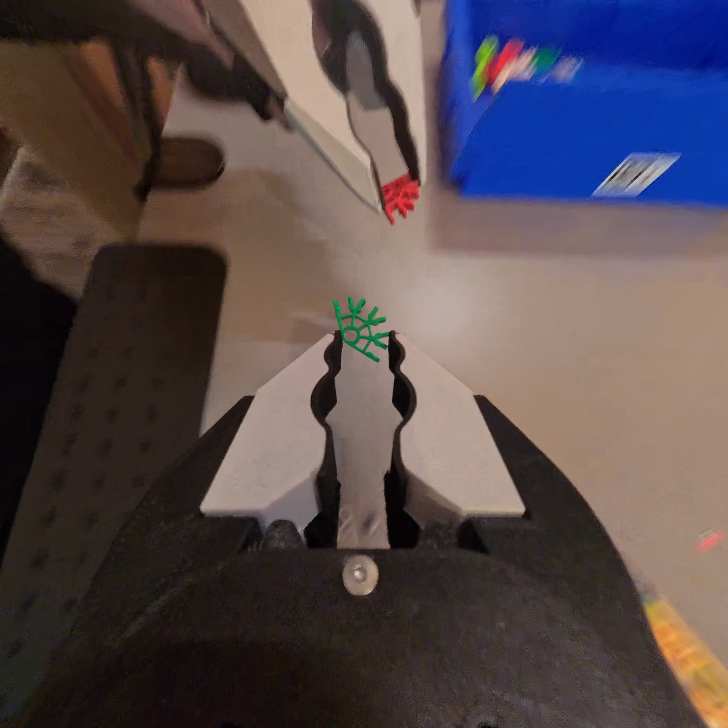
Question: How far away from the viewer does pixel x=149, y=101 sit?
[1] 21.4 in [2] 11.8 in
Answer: [2]

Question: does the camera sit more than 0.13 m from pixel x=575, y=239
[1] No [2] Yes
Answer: [2]

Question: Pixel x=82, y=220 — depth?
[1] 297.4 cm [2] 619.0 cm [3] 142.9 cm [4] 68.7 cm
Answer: [3]

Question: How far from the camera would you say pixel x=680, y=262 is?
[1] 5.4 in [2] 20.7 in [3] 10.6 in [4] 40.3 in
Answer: [3]

